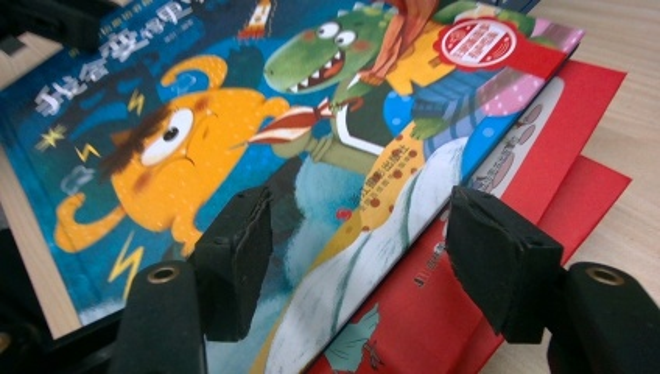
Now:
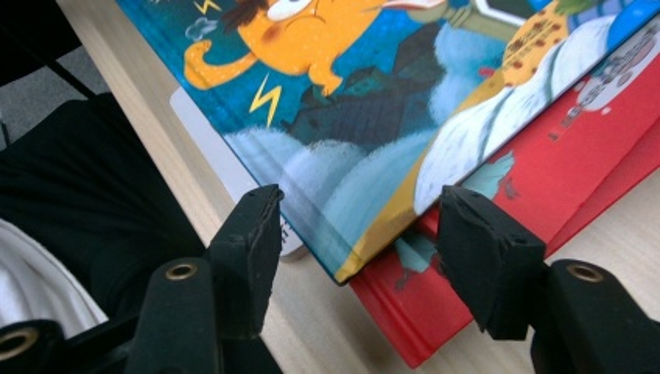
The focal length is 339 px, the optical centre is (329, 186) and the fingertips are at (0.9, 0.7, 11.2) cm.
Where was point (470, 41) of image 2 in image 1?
[330, 177]
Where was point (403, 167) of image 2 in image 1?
[254, 346]
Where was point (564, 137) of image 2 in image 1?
[430, 281]
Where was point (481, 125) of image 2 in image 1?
[336, 283]
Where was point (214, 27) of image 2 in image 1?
[90, 177]
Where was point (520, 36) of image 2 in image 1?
[378, 167]
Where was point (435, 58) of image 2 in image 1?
[294, 201]
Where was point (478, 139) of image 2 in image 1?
[332, 302]
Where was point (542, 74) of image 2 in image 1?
[399, 212]
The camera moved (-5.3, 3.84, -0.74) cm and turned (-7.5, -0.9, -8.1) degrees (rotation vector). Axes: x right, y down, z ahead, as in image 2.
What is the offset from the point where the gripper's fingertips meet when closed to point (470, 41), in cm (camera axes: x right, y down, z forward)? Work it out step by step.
In image 1: (330, 177)
Lens distortion: small
With the camera's turn undone = (330, 177) rotated by (7.5, 0.9, 8.1) degrees = (340, 133)
Shift in x = 340 - 470 = -130 px
Pixels from centre = 340 - 329 = 11 px
Depth = (focal length × move right - pixels from centre × move ahead) / shift = (339 × (-5.3) - 11 × (-0.74)) / (-130) = (-1796.7 - (-8.14)) / (-130) = -1788.56 / (-130) = 13.8 cm
Right of the camera = (x - centre x) × depth / focal length = (470 - 329) × 13.8 / 339 = 5.7 cm
Down from the camera = (y - centre y) × depth / focal length = (41 - 186) × 13.8 / 339 = -5.9 cm
Offset = (right, down, depth) - fingertips = (5.7, -5.9, 13.8) - (0.9, 0.7, 11.2) = (4.8, -6.6, 2.6) cm
Between the fingers? no
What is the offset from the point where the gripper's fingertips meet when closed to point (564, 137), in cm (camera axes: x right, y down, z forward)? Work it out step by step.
In image 1: (430, 281)
Lens distortion: small
With the camera's turn undone = (430, 281) rotated by (7.5, 0.9, 8.1) degrees = (422, 248)
Shift in x = 422 - 564 = -142 px
Pixels from centre = 422 - 329 = 93 px
Depth = (focal length × move right - pixels from centre × move ahead) / shift = (339 × (-5.3) - 93 × (-0.74)) / (-142) = (-1796.7 - (-68.82)) / (-142) = -1727.88 / (-142) = 12.2 cm
Right of the camera = (x - centre x) × depth / focal length = (564 - 329) × 12.2 / 339 = 8.5 cm
Down from the camera = (y - centre y) × depth / focal length = (137 - 186) × 12.2 / 339 = -1.8 cm
Offset = (right, down, depth) - fingertips = (8.5, -1.8, 12.2) - (0.9, 0.7, 11.2) = (7.6, -2.5, 1.0) cm
Between the fingers? no
